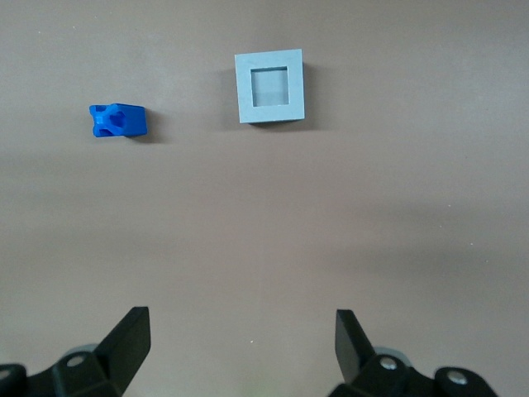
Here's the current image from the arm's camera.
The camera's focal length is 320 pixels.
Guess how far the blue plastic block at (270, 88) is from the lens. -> About 44.2 cm
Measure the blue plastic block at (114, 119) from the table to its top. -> About 8.7 cm
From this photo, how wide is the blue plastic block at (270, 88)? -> About 8.8 cm
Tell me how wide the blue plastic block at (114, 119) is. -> About 4.6 cm
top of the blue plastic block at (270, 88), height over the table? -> About 7.9 cm
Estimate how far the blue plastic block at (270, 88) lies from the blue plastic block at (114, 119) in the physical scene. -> About 23.0 cm
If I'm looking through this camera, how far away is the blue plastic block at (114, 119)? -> About 45.8 cm
